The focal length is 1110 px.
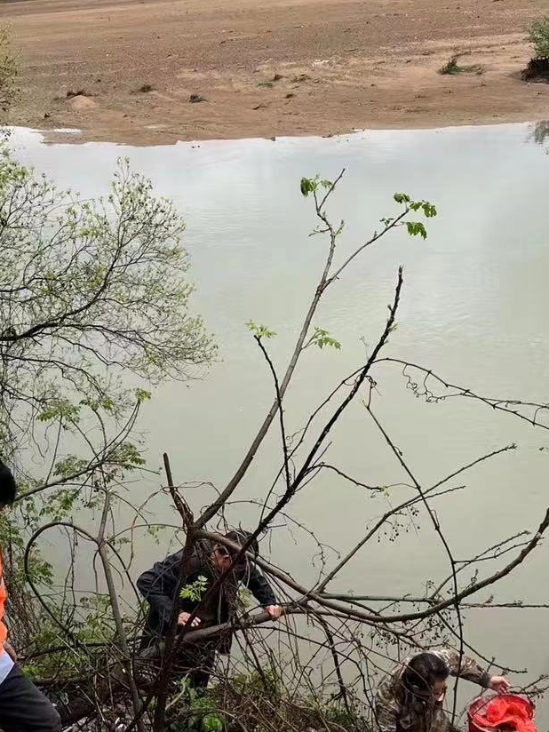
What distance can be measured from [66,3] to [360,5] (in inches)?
822

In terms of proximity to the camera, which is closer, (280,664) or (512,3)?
(280,664)

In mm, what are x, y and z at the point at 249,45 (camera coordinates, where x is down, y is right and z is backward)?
(-9465, -753, -33407)

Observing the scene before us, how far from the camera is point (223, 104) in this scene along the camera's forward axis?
2651 centimetres

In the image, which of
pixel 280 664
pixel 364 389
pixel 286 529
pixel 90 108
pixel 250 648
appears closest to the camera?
pixel 250 648

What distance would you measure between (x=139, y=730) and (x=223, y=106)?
2299cm

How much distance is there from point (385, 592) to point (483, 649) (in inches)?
36.0

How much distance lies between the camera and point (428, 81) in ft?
87.5

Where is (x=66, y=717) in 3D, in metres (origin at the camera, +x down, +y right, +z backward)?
(1.62, -0.96, -5.02)

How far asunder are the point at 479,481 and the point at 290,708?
15.5ft

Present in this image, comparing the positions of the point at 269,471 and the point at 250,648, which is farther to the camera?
the point at 269,471

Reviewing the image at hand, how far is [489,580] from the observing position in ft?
12.7

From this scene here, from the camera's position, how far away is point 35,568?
7420 mm

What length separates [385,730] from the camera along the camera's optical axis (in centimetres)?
531

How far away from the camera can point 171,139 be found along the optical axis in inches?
948

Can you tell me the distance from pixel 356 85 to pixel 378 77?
84cm

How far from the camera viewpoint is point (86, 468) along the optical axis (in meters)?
8.08

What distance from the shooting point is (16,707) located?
3745mm

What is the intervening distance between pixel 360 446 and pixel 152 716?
562 cm

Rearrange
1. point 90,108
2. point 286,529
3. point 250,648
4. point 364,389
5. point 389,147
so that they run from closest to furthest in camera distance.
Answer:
point 250,648, point 286,529, point 364,389, point 389,147, point 90,108

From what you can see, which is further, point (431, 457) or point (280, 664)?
point (431, 457)

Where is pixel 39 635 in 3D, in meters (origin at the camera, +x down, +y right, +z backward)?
(1.56, -1.36, -6.35)

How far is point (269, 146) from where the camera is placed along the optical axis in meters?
22.6
